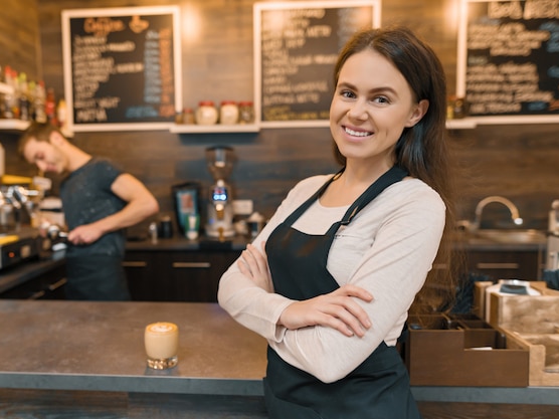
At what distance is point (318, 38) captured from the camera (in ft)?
12.0

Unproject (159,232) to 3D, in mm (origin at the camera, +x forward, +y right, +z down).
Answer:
(3733, -925, 178)

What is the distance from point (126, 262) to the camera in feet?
11.2

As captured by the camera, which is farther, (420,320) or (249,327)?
(420,320)

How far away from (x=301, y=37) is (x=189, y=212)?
157cm

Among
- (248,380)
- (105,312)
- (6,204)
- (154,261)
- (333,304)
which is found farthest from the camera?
(154,261)

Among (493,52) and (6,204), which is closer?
(6,204)

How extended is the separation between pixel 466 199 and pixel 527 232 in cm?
53

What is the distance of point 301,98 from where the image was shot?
3.74m

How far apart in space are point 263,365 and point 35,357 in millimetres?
611

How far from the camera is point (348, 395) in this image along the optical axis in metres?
0.97

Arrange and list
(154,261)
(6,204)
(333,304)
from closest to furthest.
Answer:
(333,304) < (6,204) < (154,261)

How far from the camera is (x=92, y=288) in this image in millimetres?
2545

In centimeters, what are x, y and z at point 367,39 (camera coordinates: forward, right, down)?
(101, 18, -35)

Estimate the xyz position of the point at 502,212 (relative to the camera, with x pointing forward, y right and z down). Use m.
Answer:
(3.77, 1.72, 0.02)

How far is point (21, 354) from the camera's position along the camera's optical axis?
4.30 ft

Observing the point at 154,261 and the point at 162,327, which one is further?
the point at 154,261

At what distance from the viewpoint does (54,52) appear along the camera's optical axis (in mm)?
3893

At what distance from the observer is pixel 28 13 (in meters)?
3.73

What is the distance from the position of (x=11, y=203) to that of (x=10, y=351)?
1798 millimetres

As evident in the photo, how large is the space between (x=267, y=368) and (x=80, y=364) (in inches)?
20.0

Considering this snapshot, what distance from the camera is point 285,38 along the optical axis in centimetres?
367

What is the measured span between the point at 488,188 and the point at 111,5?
3.25 meters
